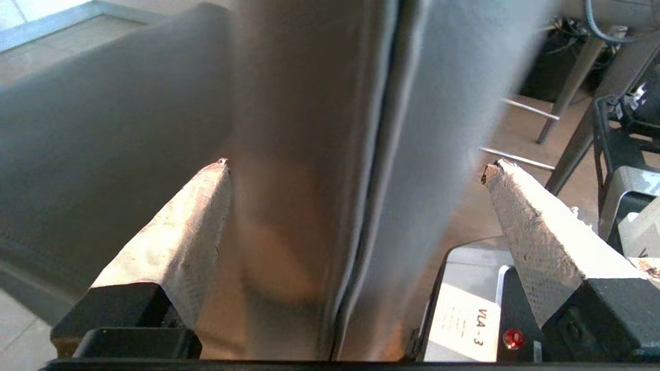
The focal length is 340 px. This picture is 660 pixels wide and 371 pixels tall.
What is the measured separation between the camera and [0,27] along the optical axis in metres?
1.41

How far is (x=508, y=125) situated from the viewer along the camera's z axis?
1.38 metres

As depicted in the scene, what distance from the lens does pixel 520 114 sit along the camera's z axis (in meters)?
1.45
